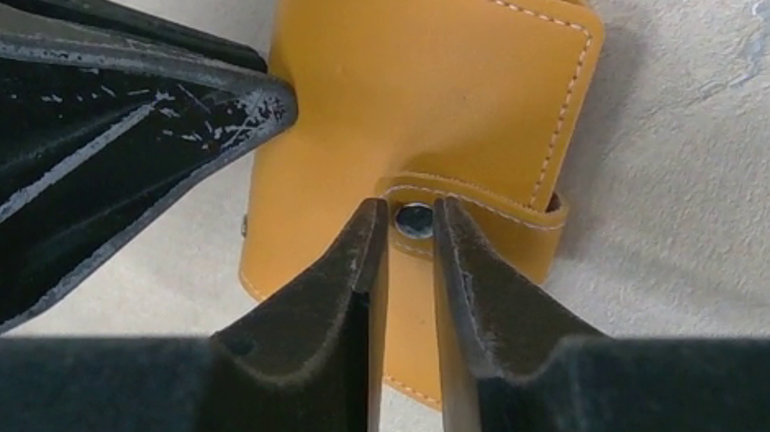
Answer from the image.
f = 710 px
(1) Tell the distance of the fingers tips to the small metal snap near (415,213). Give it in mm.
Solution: I estimate 8 millimeters.
